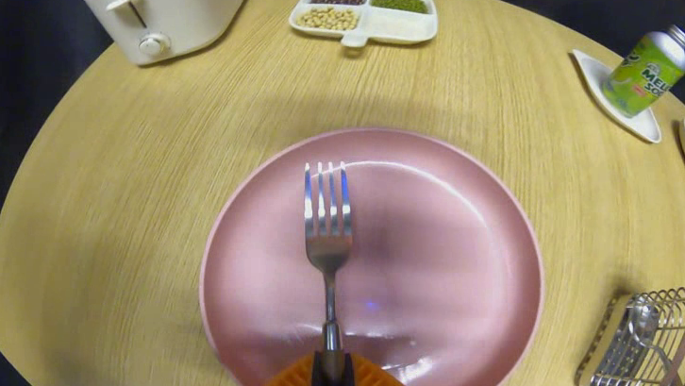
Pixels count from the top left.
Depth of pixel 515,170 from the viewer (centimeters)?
22.2 centimeters
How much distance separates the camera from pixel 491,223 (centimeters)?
18.9 centimeters
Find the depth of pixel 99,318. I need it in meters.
0.177 meters
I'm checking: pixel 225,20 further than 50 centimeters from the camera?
No
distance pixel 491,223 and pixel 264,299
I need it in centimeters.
15.7 centimeters
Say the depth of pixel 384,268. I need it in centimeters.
18.5 centimeters
